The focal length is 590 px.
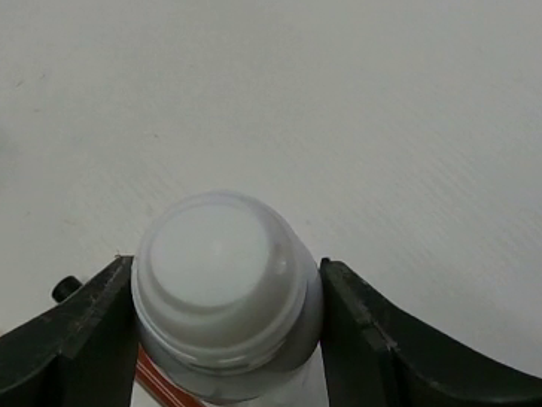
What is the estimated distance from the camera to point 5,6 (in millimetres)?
319

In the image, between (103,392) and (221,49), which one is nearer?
(103,392)

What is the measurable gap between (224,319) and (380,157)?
175 mm

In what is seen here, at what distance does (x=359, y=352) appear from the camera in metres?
0.096

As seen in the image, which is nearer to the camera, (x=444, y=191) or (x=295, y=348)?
(x=295, y=348)

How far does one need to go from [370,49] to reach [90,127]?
144 millimetres

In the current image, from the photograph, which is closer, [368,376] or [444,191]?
[368,376]

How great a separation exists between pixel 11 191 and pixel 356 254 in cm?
16.6

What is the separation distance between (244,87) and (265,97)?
1.2cm

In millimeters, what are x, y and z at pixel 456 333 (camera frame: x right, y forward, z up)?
(74, 241, -52)

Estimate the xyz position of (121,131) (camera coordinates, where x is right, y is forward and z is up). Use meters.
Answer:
(-0.074, 0.284, 0.035)

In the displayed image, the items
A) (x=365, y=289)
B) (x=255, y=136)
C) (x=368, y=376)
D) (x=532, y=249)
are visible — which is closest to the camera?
(x=368, y=376)

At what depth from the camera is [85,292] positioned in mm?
114

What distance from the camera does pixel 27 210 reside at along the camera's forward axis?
0.891ft

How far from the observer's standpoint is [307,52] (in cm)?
29.4

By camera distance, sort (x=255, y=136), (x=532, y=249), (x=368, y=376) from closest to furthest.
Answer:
(x=368, y=376), (x=532, y=249), (x=255, y=136)

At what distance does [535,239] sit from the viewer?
0.831ft

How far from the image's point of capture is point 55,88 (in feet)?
0.971

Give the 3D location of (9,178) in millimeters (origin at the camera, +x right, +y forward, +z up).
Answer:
(-128, 279, 12)

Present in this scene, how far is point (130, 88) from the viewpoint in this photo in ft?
0.961

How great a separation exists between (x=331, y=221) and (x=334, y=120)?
0.051m

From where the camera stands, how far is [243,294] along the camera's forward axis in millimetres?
111

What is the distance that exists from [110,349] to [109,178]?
17.9 centimetres
